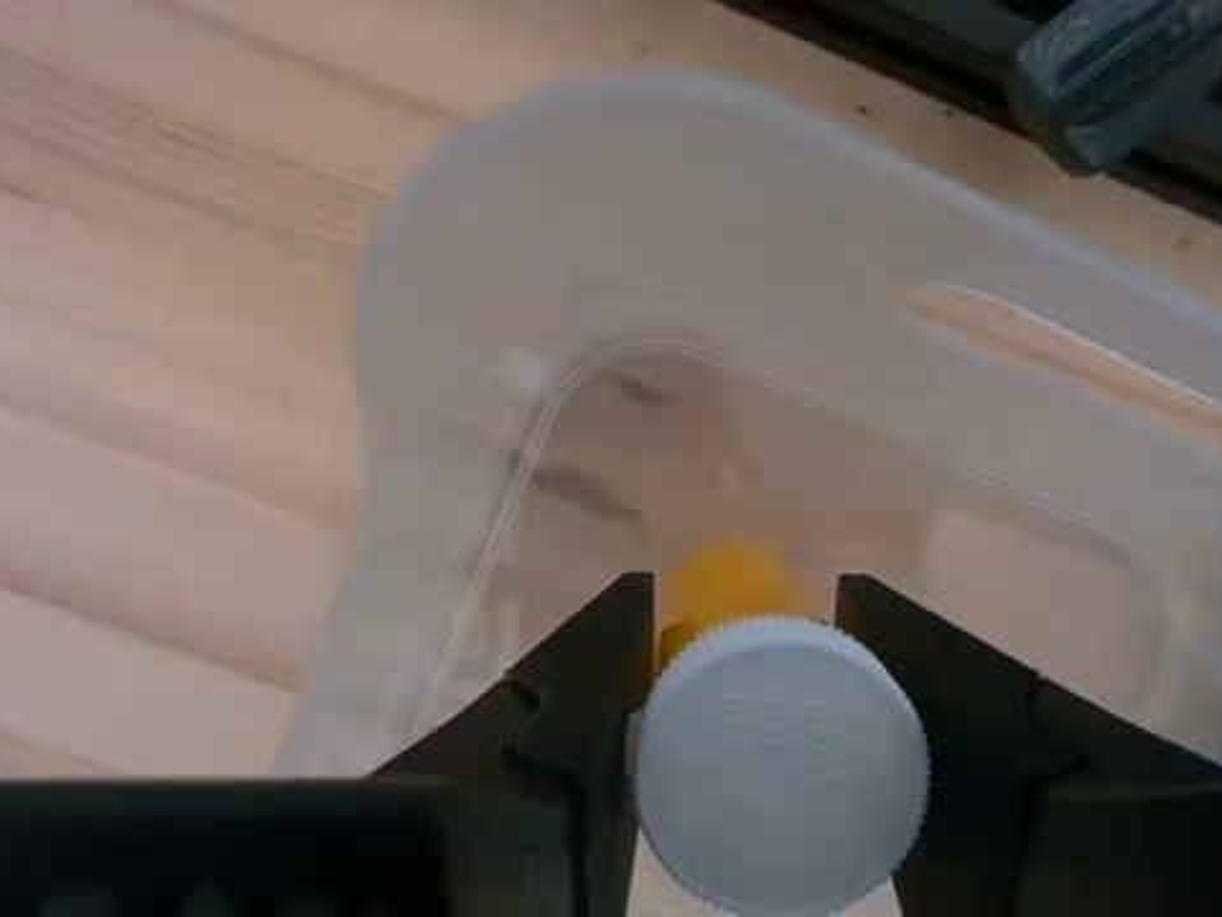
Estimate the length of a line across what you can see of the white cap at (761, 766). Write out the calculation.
Physical size ≈ 2.4 cm
Endpoints: (637, 766), (927, 766)
Size in the image = 927 - 637 = 290 px
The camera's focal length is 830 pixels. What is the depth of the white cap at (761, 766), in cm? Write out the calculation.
Depth = focal length · physical size / size in the image = 830 · 2.4 / 290 = 6.9 cm
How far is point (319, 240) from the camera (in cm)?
13.6
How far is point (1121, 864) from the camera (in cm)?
5.1
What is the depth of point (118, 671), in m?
0.139
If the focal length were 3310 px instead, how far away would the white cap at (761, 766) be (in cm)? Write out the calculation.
Depth = focal length · physical size / size in the image = 3310 · 2.4 / 290 = 27.4 cm
